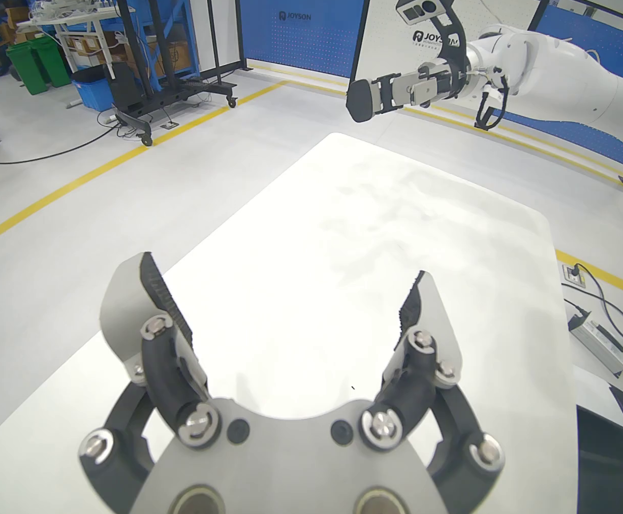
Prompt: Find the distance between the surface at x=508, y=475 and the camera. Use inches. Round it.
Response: Approx. 10 inches

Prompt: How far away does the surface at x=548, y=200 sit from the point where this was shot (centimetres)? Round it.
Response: Approx. 183 centimetres

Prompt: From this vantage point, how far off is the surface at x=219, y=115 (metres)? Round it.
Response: Approx. 2.16 metres

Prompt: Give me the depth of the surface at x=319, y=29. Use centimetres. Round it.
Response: Approx. 257 centimetres

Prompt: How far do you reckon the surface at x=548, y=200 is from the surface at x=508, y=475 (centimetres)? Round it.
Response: Approx. 230 centimetres

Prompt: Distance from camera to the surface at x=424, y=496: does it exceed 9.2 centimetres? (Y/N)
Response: N

